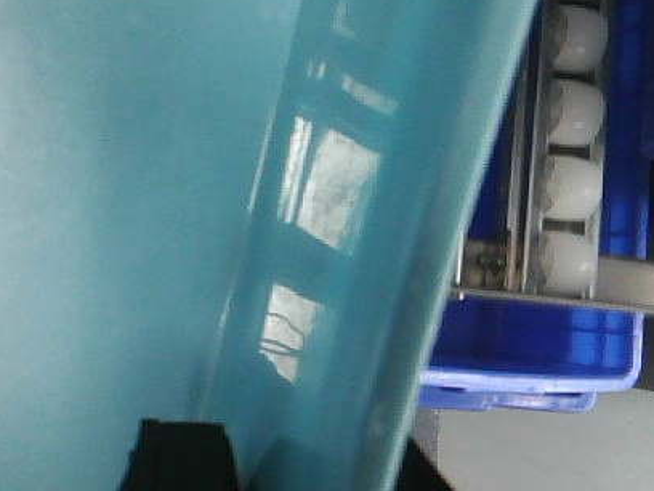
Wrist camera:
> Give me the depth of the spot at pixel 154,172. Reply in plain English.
Roughly 6.9 in from the viewpoint.
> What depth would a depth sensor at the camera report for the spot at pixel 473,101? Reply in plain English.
Roughly 3.4 in from the viewpoint.
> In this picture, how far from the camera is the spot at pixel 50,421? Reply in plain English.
The depth is 6.7 in.
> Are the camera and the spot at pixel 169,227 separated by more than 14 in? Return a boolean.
false
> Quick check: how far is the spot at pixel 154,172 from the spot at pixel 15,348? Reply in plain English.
It's about 1.9 in.
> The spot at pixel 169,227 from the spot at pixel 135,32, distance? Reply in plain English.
Straight line: 1.7 in.
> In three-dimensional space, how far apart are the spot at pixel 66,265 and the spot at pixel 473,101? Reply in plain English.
I get 4.4 in.
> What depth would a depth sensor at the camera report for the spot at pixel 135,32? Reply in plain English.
Approximately 7.0 in.
